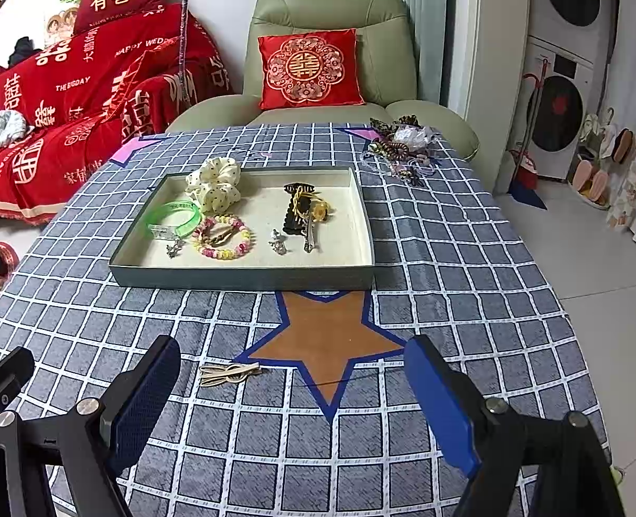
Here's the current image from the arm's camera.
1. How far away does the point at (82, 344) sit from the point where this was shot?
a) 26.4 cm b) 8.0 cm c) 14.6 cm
a
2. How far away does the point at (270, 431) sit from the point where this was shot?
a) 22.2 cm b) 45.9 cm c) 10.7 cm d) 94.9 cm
a
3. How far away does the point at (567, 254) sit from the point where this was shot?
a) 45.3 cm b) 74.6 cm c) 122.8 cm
c
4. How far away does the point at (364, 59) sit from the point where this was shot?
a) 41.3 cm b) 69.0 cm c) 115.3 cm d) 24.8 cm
c
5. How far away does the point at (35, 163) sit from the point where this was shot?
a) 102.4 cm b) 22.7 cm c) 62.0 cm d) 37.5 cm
a
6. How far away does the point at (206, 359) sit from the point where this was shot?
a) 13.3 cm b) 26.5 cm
b
